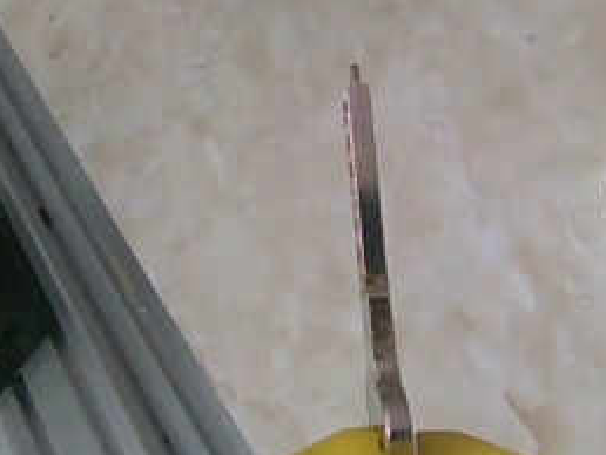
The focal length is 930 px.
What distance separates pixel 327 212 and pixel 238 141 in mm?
62

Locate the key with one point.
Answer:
[369, 242]

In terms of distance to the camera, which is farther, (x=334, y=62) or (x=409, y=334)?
(x=334, y=62)

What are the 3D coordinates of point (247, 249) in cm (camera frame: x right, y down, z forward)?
(-2.1, 0.8, 36.8)

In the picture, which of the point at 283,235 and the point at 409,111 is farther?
the point at 283,235

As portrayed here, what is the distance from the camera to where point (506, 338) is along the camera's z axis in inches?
11.41

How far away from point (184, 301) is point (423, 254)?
0.368 feet

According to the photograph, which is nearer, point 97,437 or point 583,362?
point 583,362

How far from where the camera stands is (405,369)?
310 mm

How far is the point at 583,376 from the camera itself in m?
0.271

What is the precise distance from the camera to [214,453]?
0.349 m

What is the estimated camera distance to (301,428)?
33.0cm

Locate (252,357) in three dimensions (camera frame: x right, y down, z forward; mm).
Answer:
(-18, 47, 352)

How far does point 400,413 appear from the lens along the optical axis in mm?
86

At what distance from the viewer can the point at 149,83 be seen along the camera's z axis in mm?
436

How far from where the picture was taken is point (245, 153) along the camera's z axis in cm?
38.3

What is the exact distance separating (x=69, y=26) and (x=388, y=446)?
0.444 metres
